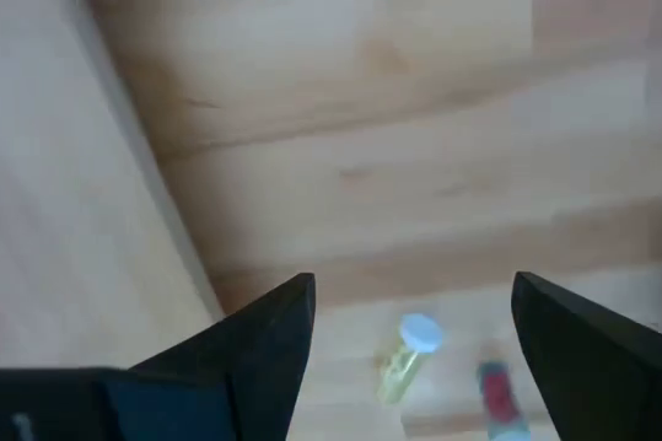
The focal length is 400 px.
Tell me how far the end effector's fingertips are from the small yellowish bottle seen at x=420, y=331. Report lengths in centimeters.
roughly 17.1 cm
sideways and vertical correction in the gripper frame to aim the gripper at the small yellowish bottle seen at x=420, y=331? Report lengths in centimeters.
1.6 cm right, then 10.9 cm down
